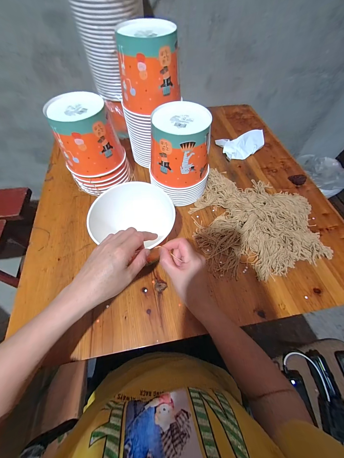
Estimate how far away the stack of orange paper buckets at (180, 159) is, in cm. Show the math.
Edge pixels: (182, 100), (178, 206)
Real span ≈ 27.5 cm
Span in the image = √((182 - 178)² + (206 - 100)²) = 106 px
Focal length ≈ 170 px
Distance = focal length × real span / span in the image = 170 × 27.5 / 106 = 44.1 cm
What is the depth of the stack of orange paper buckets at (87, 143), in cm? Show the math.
Edge pixels: (62, 93), (105, 191)
Real span ≈ 29.3 cm
Span in the image = √((105 - 62)² + (191 - 93)²) = 107 px
Distance = focal length × real span / span in the image = 170 × 29.3 / 107 = 46.6 cm
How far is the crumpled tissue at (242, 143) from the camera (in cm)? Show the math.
Edge pixels: (215, 144), (263, 131)
Real span ≈ 17.5 cm
Span in the image = √((263 - 215)² + (144 - 131)²) = 50 px
Distance = focal length × real span / span in the image = 170 × 17.5 / 50 = 59.5 cm
